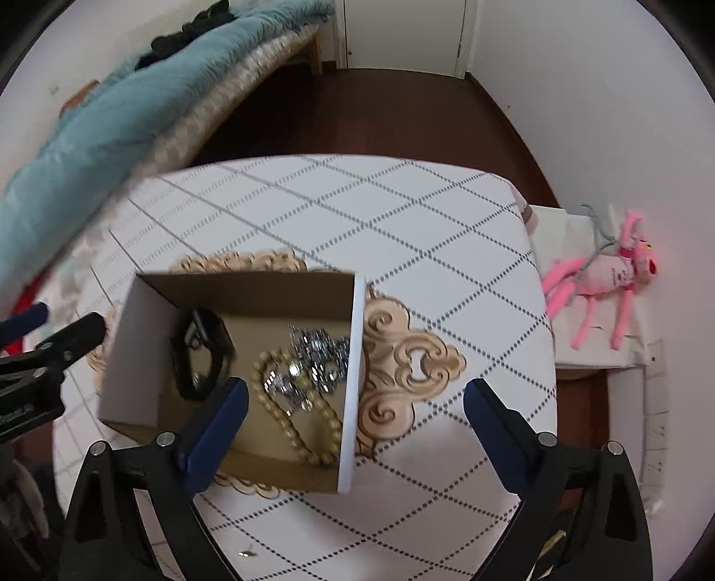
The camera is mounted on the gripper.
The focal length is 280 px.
**Question:** Estimate the true distance between the spot at x=465, y=323 and the open cardboard box at x=250, y=291. (in m)
**Answer:** 0.168

**Question:** which is deeper the spot at x=187, y=401 or the diamond grid at x=358, y=215
**Answer:** diamond grid at x=358, y=215

**Question:** the black watch or the spot at x=190, y=160 nearer to camera
**Answer:** black watch

